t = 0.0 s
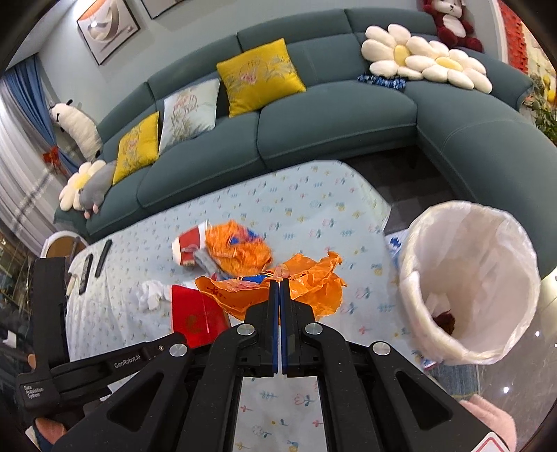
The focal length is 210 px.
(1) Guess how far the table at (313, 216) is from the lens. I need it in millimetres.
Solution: 379 mm
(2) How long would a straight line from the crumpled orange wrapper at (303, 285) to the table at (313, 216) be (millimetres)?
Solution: 243 mm
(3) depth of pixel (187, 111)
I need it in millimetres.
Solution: 975 mm
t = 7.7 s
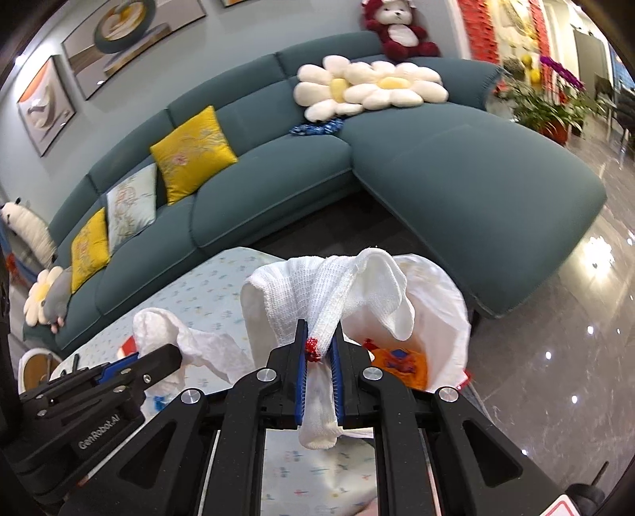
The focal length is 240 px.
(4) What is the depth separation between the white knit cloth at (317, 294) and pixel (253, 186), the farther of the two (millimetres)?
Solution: 742 mm
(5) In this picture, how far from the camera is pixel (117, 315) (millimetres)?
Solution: 890 mm
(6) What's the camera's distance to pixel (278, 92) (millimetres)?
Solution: 1126 mm
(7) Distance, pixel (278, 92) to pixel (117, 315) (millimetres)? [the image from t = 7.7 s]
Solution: 1466 mm
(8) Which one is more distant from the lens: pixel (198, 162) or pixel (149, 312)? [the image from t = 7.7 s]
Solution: pixel (198, 162)
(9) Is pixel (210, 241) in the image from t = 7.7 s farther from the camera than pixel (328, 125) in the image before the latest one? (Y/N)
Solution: Y
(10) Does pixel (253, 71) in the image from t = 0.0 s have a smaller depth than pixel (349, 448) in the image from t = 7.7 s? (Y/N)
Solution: N
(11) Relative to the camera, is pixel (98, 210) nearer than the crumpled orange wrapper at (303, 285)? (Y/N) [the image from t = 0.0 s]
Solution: N
